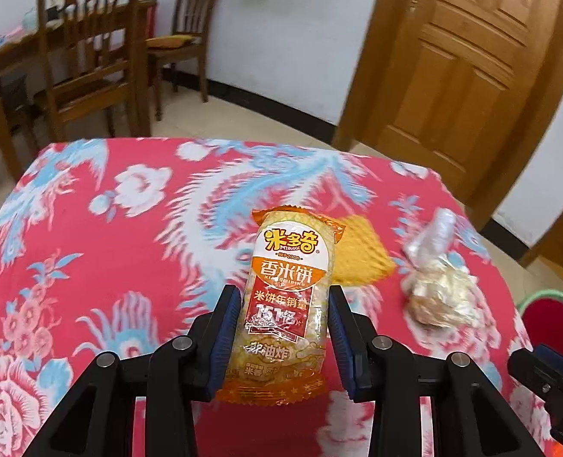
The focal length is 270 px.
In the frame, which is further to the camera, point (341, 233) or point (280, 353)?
point (341, 233)

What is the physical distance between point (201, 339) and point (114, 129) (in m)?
1.638

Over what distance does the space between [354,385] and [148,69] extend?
163.9 centimetres

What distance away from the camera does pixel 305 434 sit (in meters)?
0.118

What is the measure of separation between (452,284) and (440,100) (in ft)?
4.602

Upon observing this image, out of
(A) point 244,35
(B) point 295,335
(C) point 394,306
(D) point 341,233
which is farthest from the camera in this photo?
(A) point 244,35

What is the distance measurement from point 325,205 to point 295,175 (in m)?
0.050

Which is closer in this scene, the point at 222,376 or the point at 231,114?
the point at 222,376

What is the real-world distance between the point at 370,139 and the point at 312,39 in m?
0.691

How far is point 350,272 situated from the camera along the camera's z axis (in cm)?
18.5

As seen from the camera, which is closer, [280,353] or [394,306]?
[280,353]

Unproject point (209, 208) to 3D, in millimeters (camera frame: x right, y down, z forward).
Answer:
(-62, -17, 222)

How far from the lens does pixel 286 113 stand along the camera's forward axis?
1.492 m

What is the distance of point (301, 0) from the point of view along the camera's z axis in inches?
39.27

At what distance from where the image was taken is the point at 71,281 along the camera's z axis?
0.491 ft

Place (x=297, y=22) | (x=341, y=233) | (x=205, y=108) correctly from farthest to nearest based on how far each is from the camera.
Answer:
(x=205, y=108)
(x=297, y=22)
(x=341, y=233)

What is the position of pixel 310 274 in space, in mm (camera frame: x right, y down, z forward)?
(13, 21, 117)

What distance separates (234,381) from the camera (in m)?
0.098

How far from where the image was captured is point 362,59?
1.048 m

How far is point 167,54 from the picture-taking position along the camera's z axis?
44.08 inches

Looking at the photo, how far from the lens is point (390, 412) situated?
0.049m

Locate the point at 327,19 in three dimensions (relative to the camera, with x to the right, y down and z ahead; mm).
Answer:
(226, -1050, 1011)

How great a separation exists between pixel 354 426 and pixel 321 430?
0.070 ft
